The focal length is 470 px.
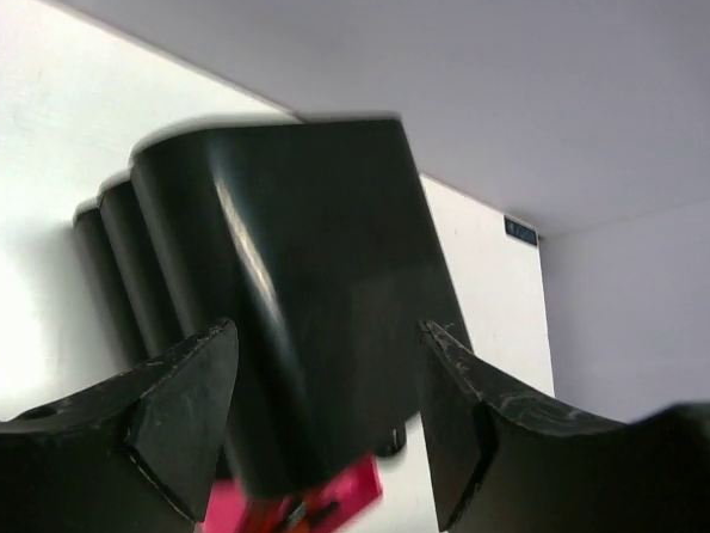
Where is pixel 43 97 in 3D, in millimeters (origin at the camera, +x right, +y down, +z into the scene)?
(-232, -126, 341)

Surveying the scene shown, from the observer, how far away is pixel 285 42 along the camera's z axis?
0.41 meters

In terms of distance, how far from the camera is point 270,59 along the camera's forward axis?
42.9cm

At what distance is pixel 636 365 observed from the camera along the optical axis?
0.76 meters

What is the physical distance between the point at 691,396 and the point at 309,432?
71.2 centimetres

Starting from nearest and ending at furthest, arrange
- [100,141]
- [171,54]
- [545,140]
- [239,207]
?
[239,207]
[100,141]
[171,54]
[545,140]

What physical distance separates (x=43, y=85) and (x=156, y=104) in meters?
0.09

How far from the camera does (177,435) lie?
9.5cm

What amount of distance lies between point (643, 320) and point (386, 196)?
0.66 m

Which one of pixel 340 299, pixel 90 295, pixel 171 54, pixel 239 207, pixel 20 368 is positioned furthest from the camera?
pixel 171 54

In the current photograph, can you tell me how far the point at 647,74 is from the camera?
45.4 cm

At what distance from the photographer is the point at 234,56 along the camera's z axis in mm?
424

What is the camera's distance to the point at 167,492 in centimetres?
8.9

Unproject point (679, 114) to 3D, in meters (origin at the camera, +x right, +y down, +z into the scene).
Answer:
(0.353, -0.165, 0.518)

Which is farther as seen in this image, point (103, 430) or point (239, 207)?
point (239, 207)

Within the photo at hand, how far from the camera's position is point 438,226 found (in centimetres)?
65.1

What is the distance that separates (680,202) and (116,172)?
799 mm

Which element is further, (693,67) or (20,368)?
(693,67)

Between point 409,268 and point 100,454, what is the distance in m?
0.25

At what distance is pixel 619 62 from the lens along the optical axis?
0.44 m

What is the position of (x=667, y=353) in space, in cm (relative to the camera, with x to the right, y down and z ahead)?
(48.5, 13.4, 73.1)

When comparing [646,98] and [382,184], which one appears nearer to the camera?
[382,184]

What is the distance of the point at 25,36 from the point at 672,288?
0.87 metres
